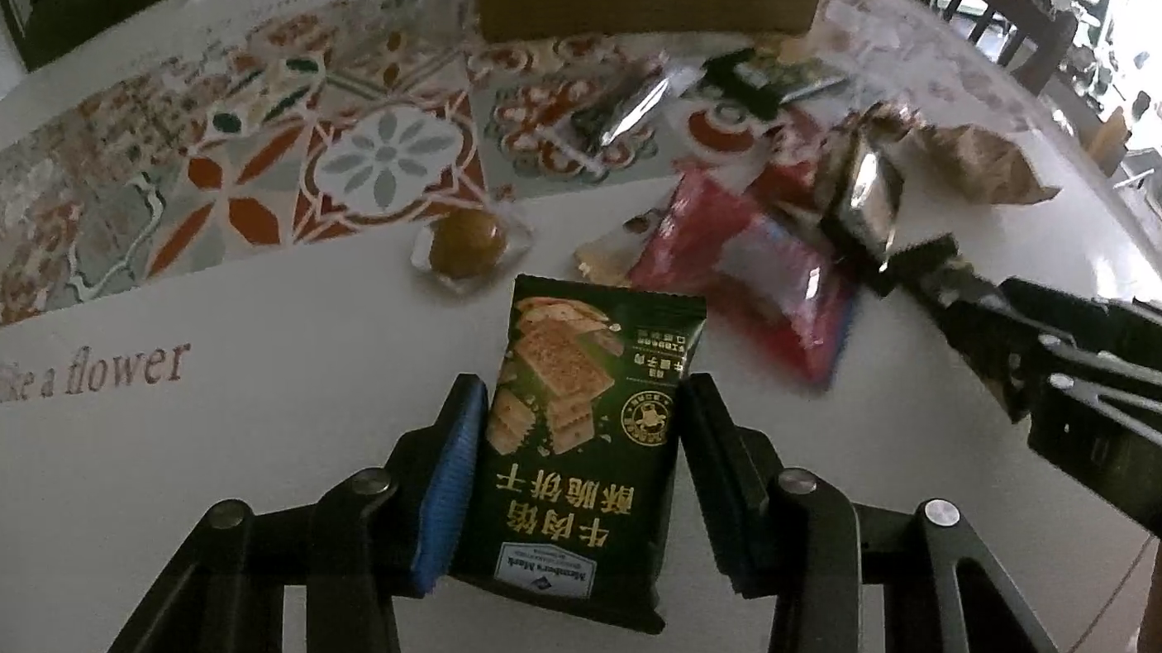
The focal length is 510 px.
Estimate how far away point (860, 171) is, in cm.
18.5
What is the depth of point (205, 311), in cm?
16.7
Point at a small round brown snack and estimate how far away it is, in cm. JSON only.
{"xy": [466, 242], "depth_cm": 17.4}
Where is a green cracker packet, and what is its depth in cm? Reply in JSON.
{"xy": [568, 518], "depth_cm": 9.2}
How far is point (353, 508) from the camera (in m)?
0.066
